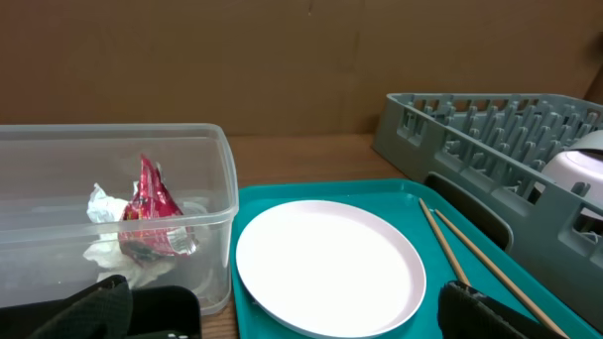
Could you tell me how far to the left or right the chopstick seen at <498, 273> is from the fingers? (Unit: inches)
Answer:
9.0 in right
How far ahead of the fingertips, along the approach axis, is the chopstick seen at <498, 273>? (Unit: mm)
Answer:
194 mm
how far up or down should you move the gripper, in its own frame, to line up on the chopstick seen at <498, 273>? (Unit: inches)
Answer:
6.7 in down
